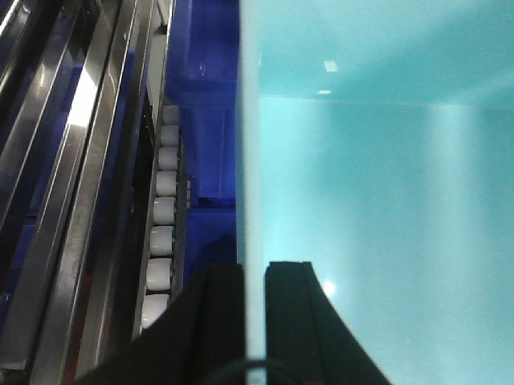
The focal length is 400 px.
* **the white roll seen at (x=161, y=234) major axis length (metres):** 0.032
* **the white roll seen at (x=161, y=234) width (real) (metres):** 0.022
* **depth to the white roll seen at (x=161, y=234) (metres):** 0.419
